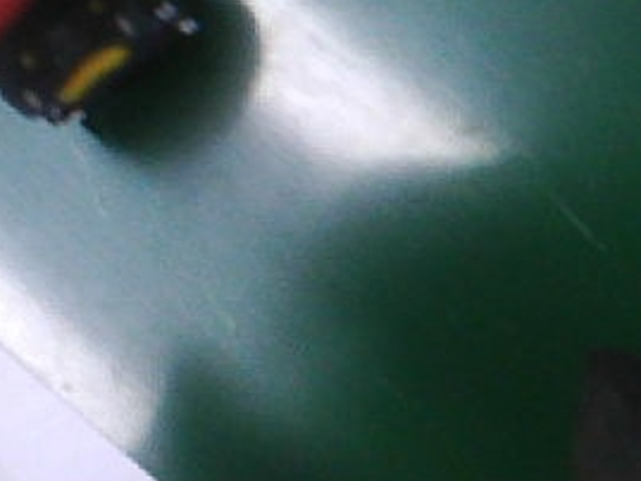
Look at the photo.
| camera depth of the spot at 75,189 | 209 mm |
| distance camera to the spot at 527,277 | 201 mm |
| more distant: the spot at 79,65 or the spot at 384,460 | the spot at 384,460 |
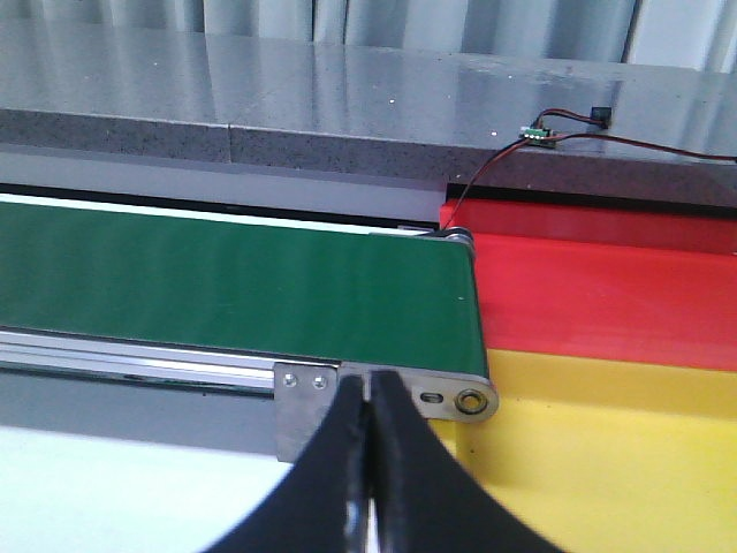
| camera depth of the spot at 151,174 | 602 mm |
| distance camera to the spot at 199,430 | 338 mm |
| more distant: the spot at 621,248 or the spot at 470,434 | the spot at 621,248 |
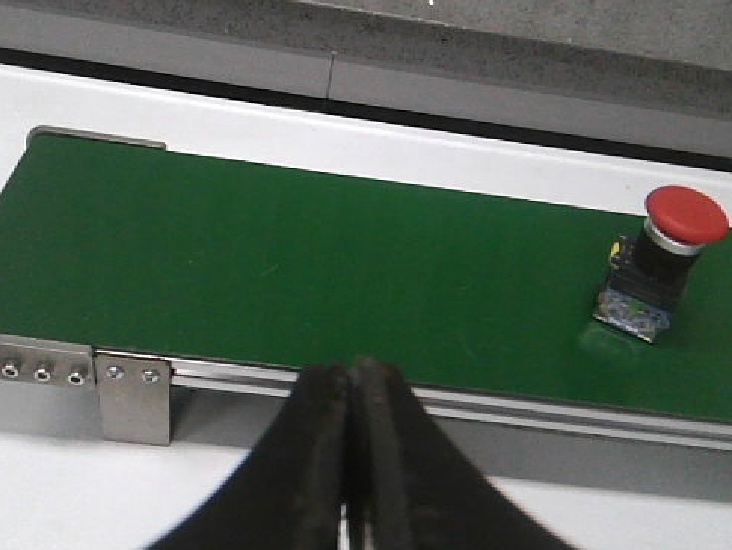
| camera depth of the spot at 507,133 | 629 mm |
| distance camera to the spot at 385,423 | 98 mm |
| more distant: the spot at 295,105 or the spot at 328,340 | the spot at 295,105 |
